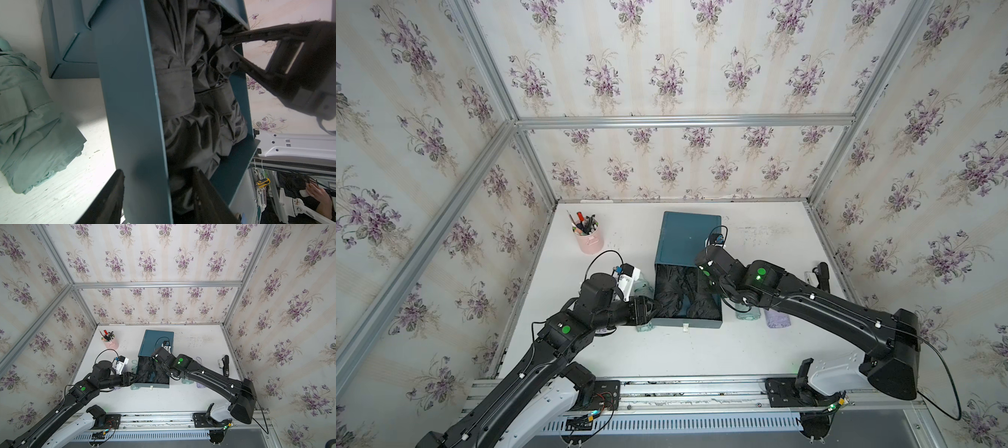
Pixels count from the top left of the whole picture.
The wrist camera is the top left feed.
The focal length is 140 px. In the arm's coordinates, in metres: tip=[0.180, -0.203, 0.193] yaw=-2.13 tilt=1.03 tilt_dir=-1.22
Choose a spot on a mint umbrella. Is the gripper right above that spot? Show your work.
Mint umbrella: pixel (16, 111)
Where the gripper would land: (161, 176)
Gap right in the image ≈ -0.076 m
Gap up in the image ≈ 0.049 m
Image right, in the arm's axes = (cos(yaw), sin(yaw)) = (cos(-2.13), sin(-2.13)) = (-0.531, -0.848)
Image up, in the arm's axes = (-sin(yaw), cos(yaw)) = (0.848, -0.531)
Move = gap right × image right + gap up × image up = -0.076 × (-0.531, -0.848) + 0.049 × (0.848, -0.531) = (0.082, 0.038) m
New position = tip + move = (0.180, -0.203) + (0.082, 0.038) = (0.262, -0.165) m
Distance to move = √(0.082² + 0.038²) = 0.090 m
Lined up (within 0.02 m)? 0.090 ≥ 0.02, so no
